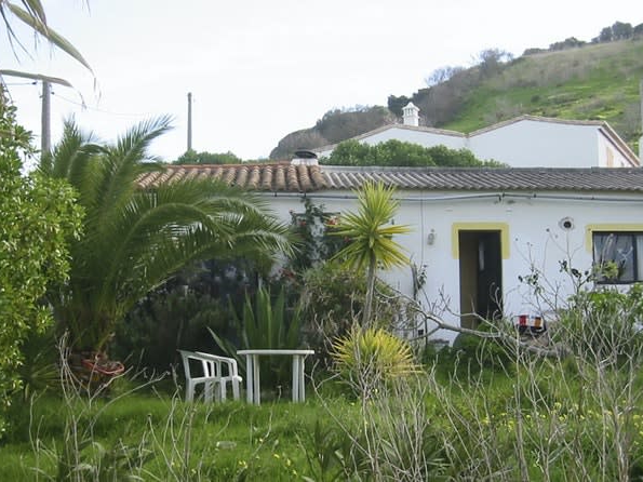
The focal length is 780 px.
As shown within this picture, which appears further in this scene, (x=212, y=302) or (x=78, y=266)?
(x=212, y=302)

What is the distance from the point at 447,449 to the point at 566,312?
7.92ft

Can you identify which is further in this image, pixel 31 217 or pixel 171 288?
pixel 171 288

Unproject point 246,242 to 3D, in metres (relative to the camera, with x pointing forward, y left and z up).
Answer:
(11.14, 1.06, -0.02)

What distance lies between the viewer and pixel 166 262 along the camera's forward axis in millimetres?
10528

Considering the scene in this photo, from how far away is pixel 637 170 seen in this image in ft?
60.5

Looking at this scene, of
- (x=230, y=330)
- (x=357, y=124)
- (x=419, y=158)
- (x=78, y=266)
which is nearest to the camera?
(x=78, y=266)

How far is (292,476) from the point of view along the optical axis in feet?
22.1

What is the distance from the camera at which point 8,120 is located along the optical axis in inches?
268

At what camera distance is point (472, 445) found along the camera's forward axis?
4.72 metres

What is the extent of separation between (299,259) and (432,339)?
294cm

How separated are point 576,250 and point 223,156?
85.1 ft

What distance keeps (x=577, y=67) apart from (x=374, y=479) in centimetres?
7888

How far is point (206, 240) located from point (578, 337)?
6.58 meters

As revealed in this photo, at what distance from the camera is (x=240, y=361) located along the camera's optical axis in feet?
36.8

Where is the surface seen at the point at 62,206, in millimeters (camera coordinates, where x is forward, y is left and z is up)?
(7419, 2464, 323)

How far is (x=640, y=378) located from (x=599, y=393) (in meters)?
6.15

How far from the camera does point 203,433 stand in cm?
734

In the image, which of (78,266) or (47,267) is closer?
(47,267)

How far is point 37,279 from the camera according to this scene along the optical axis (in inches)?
271

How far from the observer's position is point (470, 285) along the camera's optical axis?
18.6 metres

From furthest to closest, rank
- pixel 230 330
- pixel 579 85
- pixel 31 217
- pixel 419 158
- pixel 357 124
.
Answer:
pixel 579 85 > pixel 357 124 > pixel 419 158 > pixel 230 330 > pixel 31 217

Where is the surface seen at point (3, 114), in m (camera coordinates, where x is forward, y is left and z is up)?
(6.67, 2.71, 1.08)
